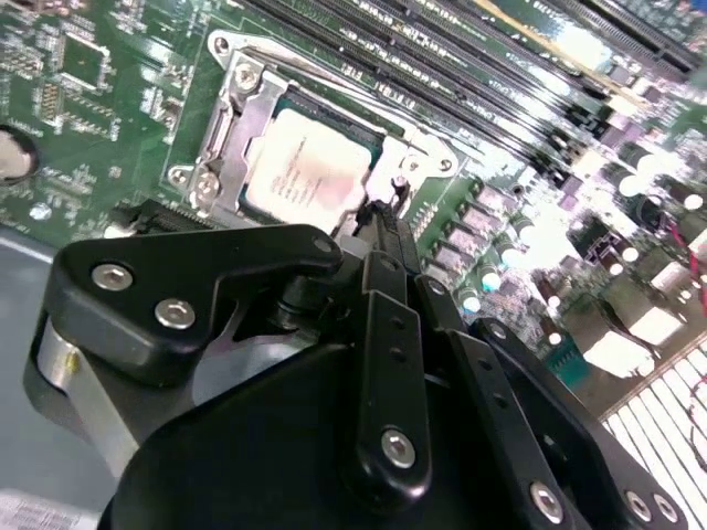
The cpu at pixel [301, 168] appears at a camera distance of 17.2 cm.
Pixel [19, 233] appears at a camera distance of 20.4 cm.
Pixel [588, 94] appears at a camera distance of 15.7 cm.
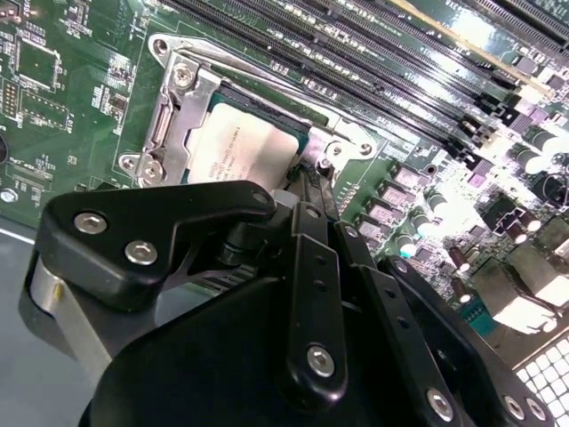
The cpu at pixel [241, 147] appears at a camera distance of 15.1 cm.
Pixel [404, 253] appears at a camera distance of 17.6 cm.
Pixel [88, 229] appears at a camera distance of 7.2 cm.
